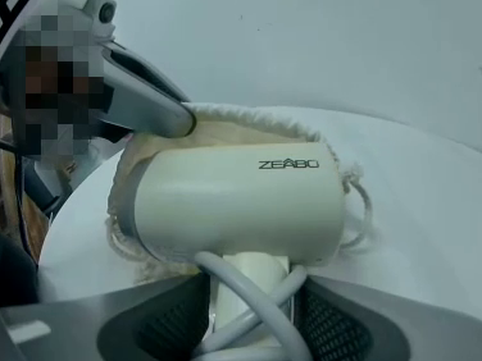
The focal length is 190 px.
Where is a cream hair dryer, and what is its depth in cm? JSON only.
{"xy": [230, 195], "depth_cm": 8.7}
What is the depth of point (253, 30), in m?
0.413
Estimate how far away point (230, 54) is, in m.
0.520
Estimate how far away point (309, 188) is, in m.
0.085
